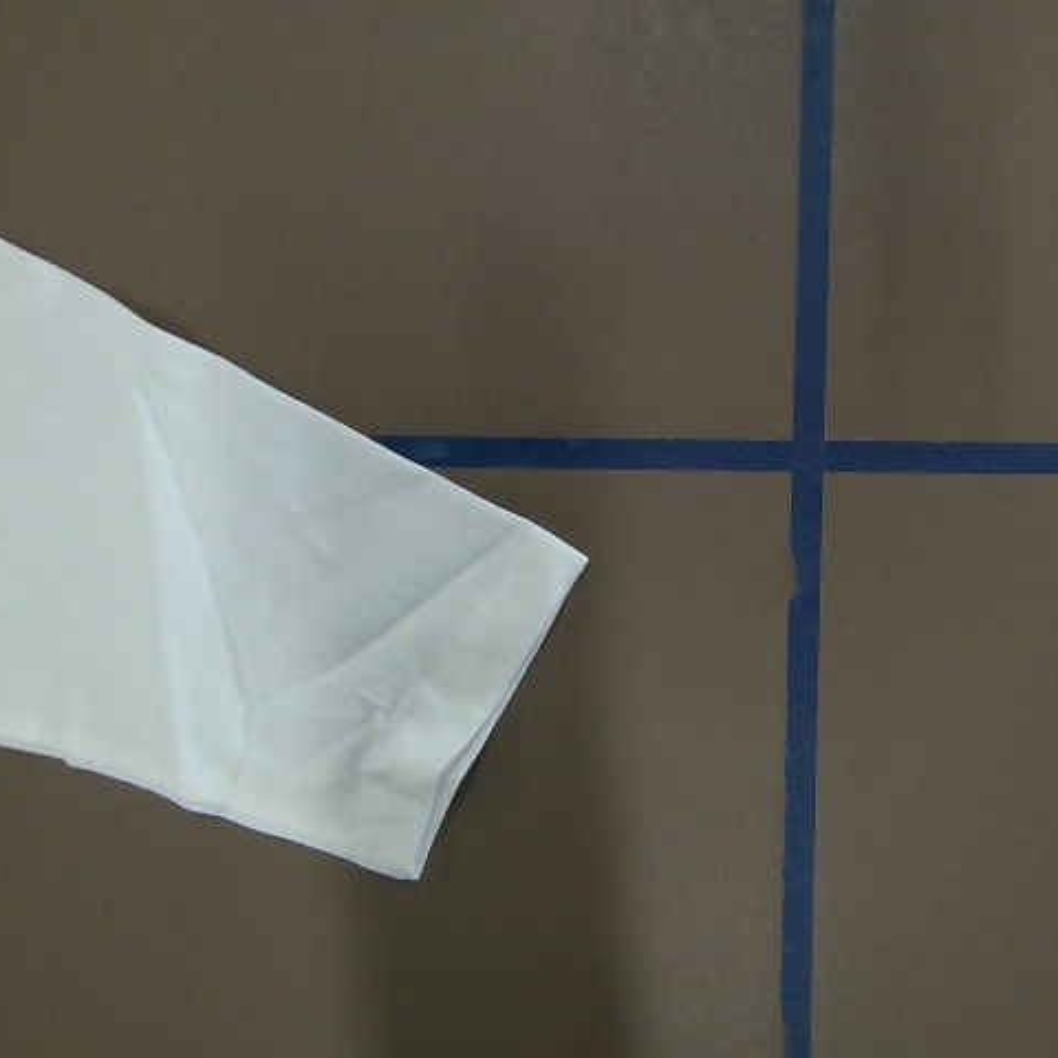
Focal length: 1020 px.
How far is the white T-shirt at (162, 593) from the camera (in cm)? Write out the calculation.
Real size ≈ 14.1 cm
Edge pixels: (72, 764), (272, 389)
Apparent size = √((272 − 72)² + (764 − 389)²) = 425 px
Depth = focal length × real size / apparent size = 1020 × 14.1 / 425 = 33.8 cm
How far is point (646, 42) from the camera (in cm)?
32.0
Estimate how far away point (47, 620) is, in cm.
33.5
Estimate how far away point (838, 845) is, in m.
0.329
